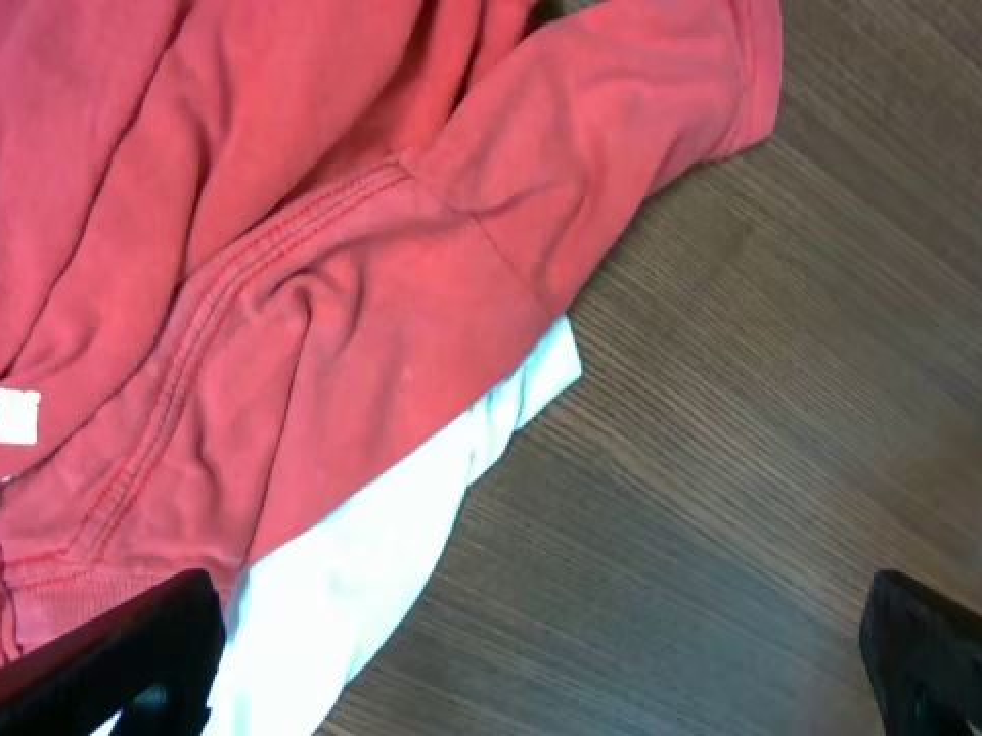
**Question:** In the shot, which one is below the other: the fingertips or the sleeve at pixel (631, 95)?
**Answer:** The fingertips.

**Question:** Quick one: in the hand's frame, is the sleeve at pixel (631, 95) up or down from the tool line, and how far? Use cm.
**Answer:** Up 5.9 cm.

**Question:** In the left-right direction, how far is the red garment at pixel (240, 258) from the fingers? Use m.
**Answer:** Left 0.081 m.

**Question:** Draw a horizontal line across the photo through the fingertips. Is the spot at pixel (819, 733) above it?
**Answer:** No.

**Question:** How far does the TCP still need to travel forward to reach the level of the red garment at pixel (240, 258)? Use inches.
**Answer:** 3.9 in.

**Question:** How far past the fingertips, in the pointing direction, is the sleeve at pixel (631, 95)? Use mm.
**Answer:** 140 mm.

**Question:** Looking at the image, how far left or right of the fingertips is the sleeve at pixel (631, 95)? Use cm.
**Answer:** Right 2.5 cm.

